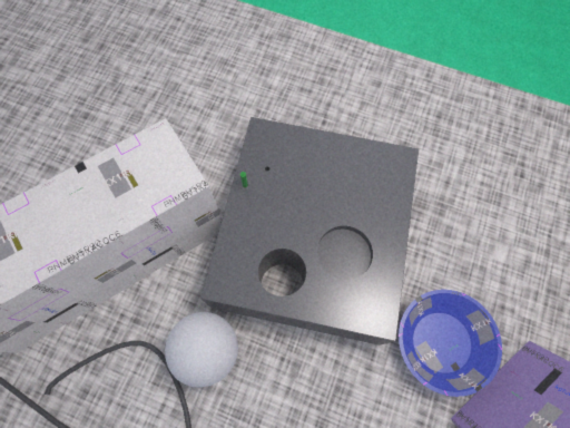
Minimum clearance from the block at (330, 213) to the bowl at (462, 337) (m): 0.01
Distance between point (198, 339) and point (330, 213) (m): 0.17
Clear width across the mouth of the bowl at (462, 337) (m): 0.09
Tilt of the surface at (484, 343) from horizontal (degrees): 53
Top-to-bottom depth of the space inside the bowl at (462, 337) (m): 0.02
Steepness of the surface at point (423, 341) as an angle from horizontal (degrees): 0
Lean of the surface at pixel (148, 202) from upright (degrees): 90
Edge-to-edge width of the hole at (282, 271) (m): 0.04
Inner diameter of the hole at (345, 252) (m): 0.05
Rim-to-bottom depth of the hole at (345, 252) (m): 0.01
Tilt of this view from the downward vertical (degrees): 20
